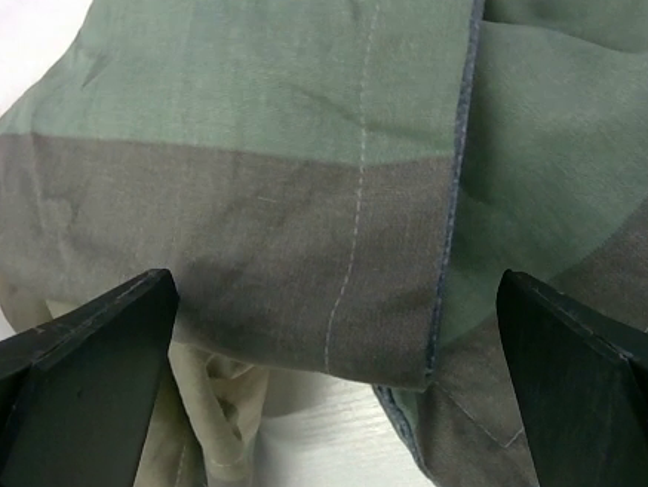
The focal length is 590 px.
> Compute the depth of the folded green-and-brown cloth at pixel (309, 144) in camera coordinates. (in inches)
5.6 inches
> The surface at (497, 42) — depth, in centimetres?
14.6 centimetres
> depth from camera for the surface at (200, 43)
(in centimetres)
15.9 centimetres
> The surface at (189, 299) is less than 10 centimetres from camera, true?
Nope
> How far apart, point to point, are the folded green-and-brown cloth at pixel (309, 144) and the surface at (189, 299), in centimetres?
5.4 centimetres
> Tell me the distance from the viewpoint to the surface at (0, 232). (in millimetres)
196 millimetres
